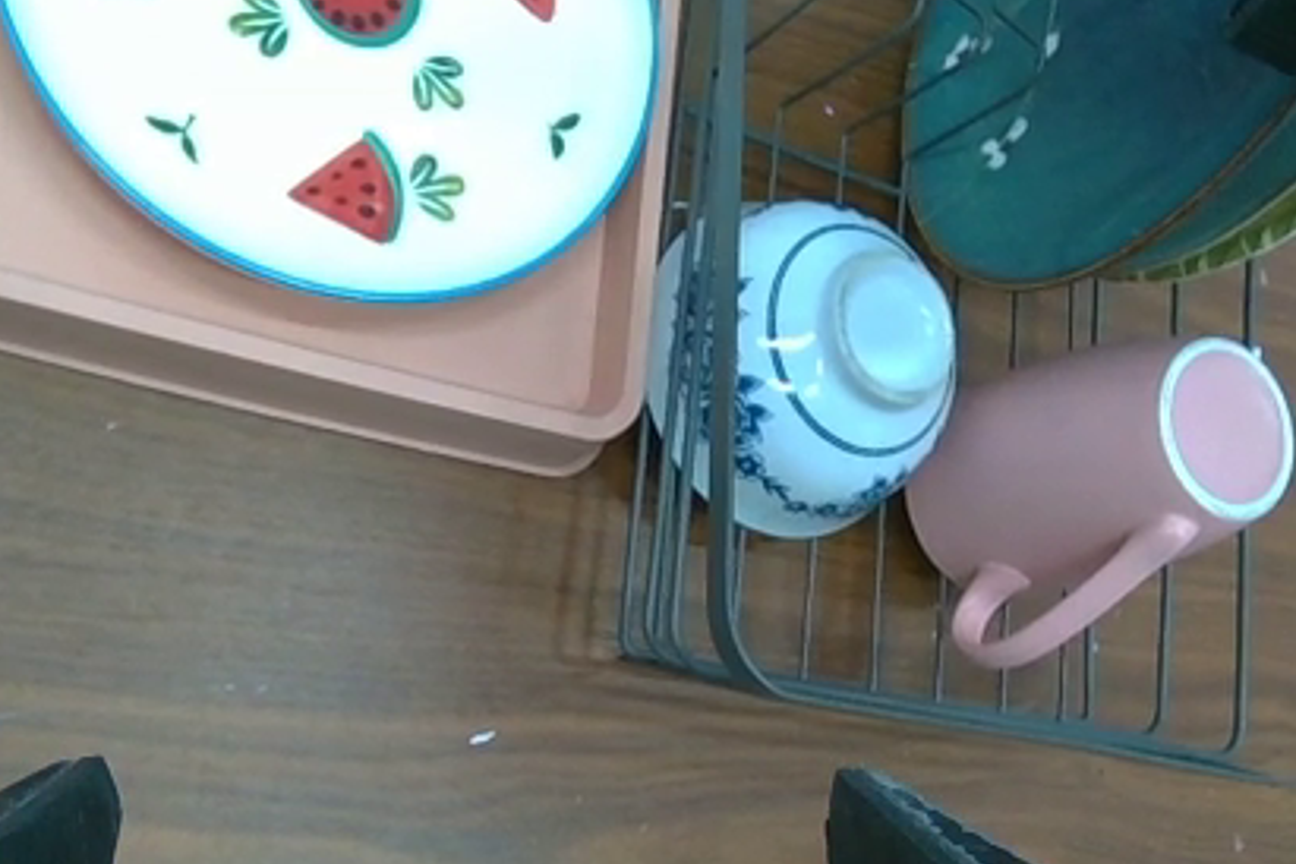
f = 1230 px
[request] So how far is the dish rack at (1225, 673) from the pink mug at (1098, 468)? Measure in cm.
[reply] approx. 21.9 cm
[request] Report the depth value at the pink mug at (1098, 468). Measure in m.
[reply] approx. 0.388 m
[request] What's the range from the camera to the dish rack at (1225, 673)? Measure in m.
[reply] approx. 0.546 m
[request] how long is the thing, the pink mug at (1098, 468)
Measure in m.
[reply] approx. 0.123 m
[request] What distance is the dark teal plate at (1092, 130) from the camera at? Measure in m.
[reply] approx. 0.404 m
